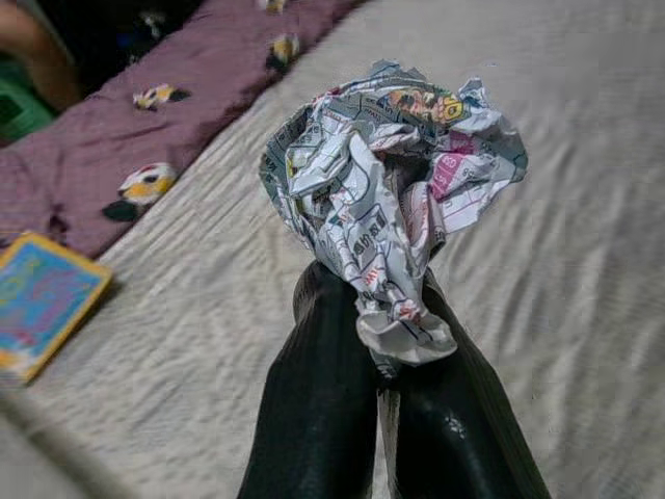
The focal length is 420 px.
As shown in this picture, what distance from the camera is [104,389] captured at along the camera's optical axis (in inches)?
18.89

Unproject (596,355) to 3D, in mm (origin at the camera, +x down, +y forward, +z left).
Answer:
(102, 395, -247)

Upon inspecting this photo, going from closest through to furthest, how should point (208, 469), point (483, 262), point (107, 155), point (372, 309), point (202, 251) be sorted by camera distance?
1. point (372, 309)
2. point (208, 469)
3. point (483, 262)
4. point (202, 251)
5. point (107, 155)

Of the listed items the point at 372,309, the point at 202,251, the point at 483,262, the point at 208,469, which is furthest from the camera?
the point at 202,251

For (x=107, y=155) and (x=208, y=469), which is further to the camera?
(x=107, y=155)

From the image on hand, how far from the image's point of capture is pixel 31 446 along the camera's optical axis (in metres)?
0.46

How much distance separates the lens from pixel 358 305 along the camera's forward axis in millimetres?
66

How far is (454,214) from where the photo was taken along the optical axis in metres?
0.07

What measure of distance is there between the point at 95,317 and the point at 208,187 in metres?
0.26

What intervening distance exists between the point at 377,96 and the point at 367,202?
2.6 centimetres

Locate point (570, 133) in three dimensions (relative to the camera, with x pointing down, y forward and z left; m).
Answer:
(-0.162, 0.606, -0.343)

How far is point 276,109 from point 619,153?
1.880ft

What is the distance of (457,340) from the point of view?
0.07 metres

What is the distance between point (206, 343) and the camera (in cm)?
48.9

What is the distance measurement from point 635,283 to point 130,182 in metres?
0.73

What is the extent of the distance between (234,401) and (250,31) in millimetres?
920

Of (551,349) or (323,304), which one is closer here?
(323,304)

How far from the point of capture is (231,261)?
0.57 meters

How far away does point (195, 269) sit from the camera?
1.885ft

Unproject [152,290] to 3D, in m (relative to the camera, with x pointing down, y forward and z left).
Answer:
(0.060, 0.566, 0.241)

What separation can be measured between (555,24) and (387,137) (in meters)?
0.96

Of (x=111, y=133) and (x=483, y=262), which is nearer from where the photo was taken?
(x=483, y=262)

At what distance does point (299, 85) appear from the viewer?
2.831ft
